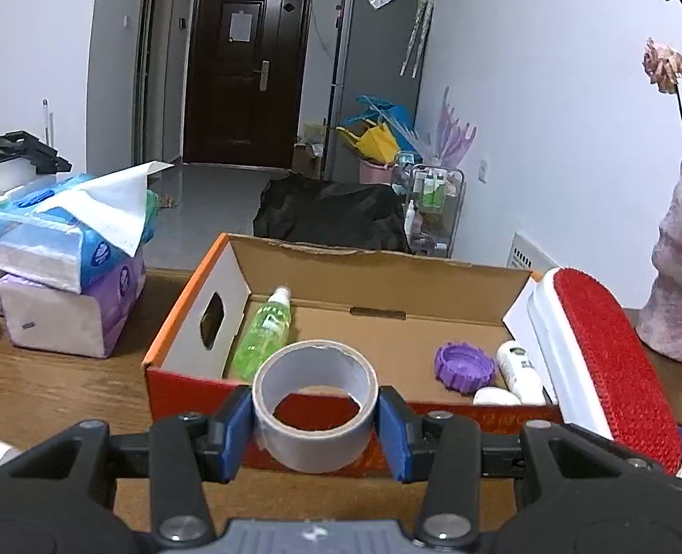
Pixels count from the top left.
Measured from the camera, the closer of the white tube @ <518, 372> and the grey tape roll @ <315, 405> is the grey tape roll.
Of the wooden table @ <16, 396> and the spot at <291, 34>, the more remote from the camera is the spot at <291, 34>.
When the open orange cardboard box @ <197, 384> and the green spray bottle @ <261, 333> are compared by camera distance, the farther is the green spray bottle.
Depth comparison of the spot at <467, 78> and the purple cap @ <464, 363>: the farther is the spot at <467, 78>.
